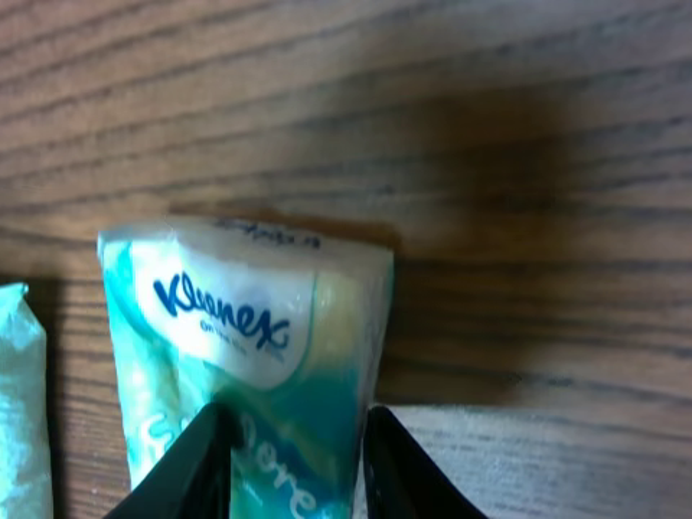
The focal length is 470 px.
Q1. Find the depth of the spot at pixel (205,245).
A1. ~3.2in

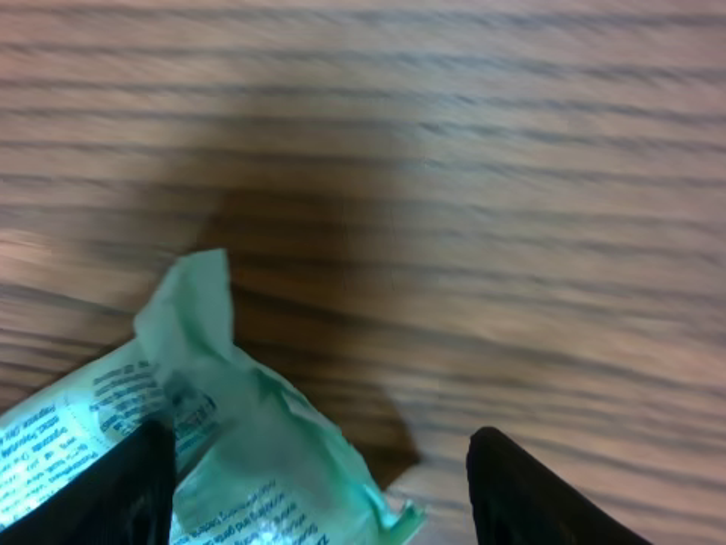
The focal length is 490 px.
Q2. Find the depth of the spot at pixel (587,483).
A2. ~4.8in

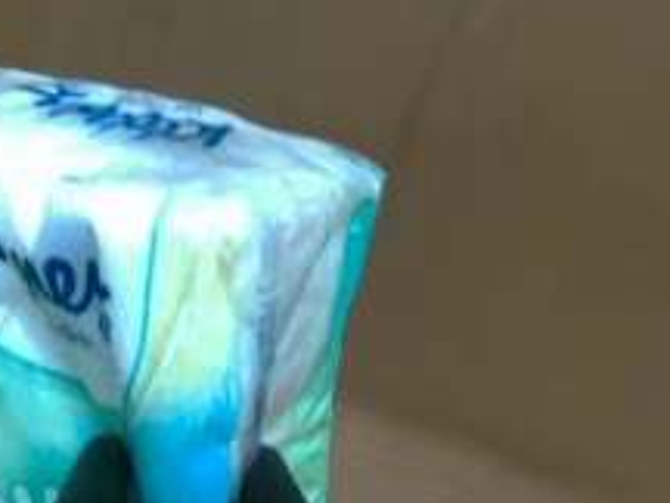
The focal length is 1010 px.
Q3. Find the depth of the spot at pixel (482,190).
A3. ~15.4in

